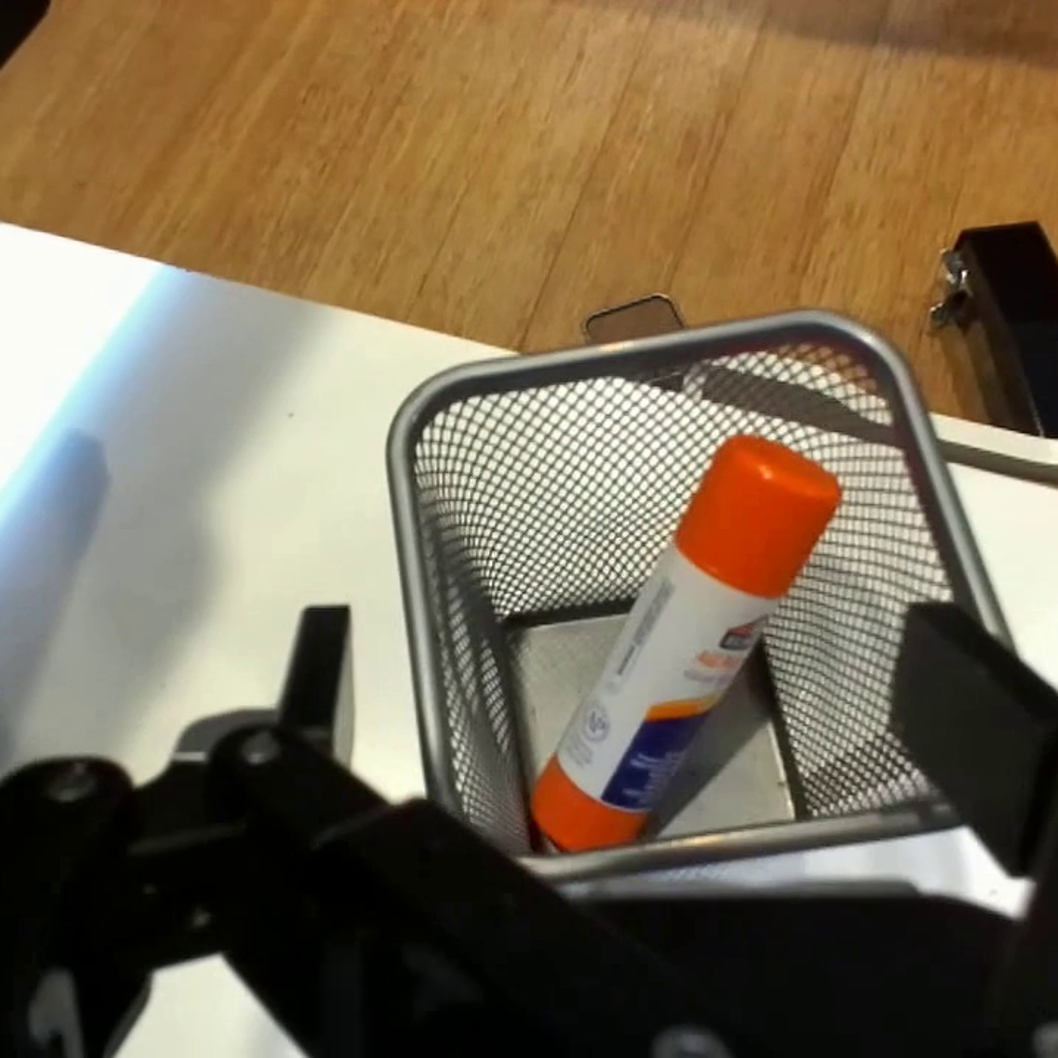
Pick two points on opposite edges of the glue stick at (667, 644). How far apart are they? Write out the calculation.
Actual size ≈ 2.5 cm
Edges: (626, 620), (730, 681)
Size in pixels = √((730 − 626)² + (681 − 620)²) = 121 px
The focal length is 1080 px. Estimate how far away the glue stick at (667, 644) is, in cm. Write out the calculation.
Depth = focal length × actual size ÷ size in pixels = 1080 × 2.5 ÷ 121 = 22.3 cm
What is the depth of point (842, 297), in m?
1.21
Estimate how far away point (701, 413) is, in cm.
23.4
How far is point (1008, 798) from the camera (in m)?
0.13
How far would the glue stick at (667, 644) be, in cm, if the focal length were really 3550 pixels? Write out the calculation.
Depth = focal length × actual size ÷ size in pixels = 3550 × 2.5 ÷ 121 = 73.3 cm
